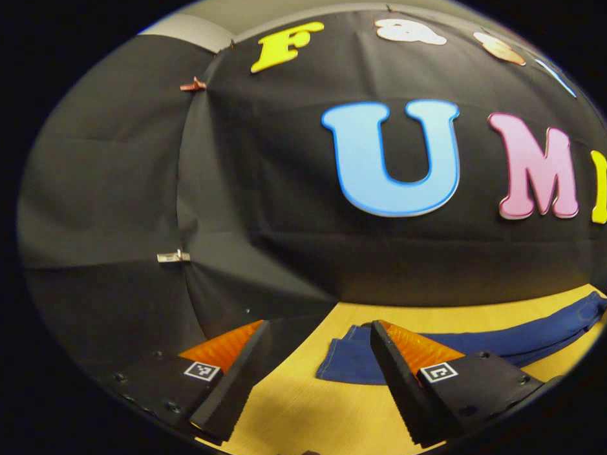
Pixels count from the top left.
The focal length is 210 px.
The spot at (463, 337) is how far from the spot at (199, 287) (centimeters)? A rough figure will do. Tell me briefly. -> About 77 centimetres, straight-line.
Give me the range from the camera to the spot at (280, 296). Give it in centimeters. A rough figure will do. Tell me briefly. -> About 63 centimetres from the camera.
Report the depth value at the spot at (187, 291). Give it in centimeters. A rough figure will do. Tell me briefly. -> It's roughly 53 centimetres from the lens.
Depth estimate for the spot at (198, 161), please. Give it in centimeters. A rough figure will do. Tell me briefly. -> Roughly 61 centimetres.
